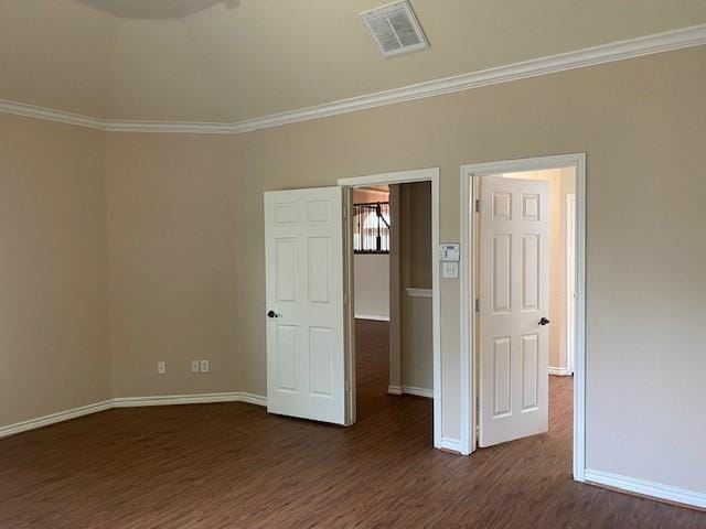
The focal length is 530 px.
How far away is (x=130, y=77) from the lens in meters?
4.67

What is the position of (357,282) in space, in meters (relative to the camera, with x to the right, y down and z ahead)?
(0.11, 0.39, 11.30)

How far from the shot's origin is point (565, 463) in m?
3.77

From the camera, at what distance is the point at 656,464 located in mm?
3244

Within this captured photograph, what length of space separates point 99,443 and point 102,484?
2.73 feet

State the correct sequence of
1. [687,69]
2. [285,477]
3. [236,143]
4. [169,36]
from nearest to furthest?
1. [687,69]
2. [285,477]
3. [169,36]
4. [236,143]

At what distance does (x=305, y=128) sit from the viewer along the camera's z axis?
4.77 metres

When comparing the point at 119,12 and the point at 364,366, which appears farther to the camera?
the point at 364,366

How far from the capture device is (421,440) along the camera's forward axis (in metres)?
4.27

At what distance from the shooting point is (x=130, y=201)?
5211 mm

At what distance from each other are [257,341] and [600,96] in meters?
3.63

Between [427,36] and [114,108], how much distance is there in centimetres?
300

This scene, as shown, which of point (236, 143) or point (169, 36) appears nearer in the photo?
point (169, 36)

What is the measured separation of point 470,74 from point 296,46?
1342 mm

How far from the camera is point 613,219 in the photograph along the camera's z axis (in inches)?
131

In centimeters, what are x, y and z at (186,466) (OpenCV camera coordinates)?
(-118, 144, 380)

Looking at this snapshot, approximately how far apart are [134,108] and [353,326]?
2867 mm

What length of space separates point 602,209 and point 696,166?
1.78 ft

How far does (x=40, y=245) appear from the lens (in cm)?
466

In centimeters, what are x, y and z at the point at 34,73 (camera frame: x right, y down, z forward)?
(-249, -150, 418)

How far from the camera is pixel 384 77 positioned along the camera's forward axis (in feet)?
13.3

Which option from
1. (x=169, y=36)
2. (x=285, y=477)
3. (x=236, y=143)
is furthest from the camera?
(x=236, y=143)

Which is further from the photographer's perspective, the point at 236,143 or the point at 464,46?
the point at 236,143
